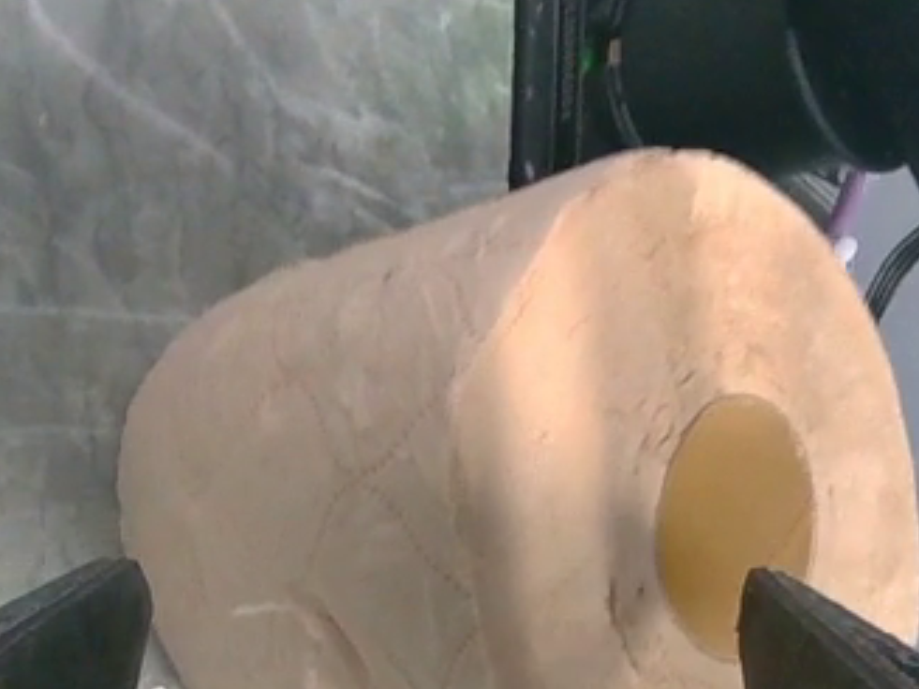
Is the roll within 1 cm of the gripper's line of approach? Write 1 for yes and 0 for no. 0
How much distance separates the camera from the roll? 13.5 cm
